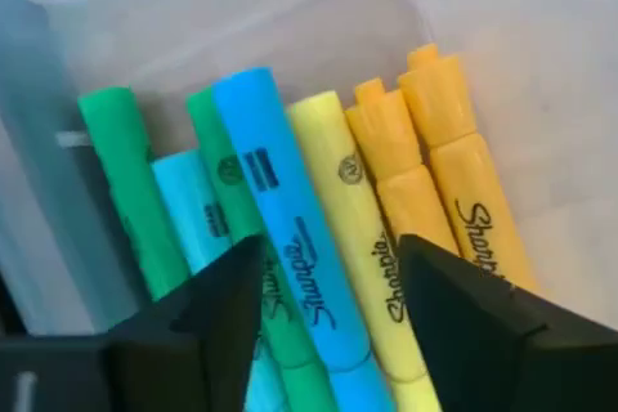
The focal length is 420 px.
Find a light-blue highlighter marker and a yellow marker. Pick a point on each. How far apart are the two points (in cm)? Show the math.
Light-blue highlighter marker: at (246, 95), depth ≈ 11.2 cm
Yellow marker: at (431, 83), depth ≈ 12.2 cm
Offset across the image ≈ 5.3 cm
Depth offset = 12.2 − 11.2 = 1.0 cm
Total distance = √(offset across the image² + depth offset²) = √(5.3² + 1.0²) = 5.4 cm
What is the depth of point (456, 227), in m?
0.128
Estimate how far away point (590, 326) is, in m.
0.061
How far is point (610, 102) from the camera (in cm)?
13.1
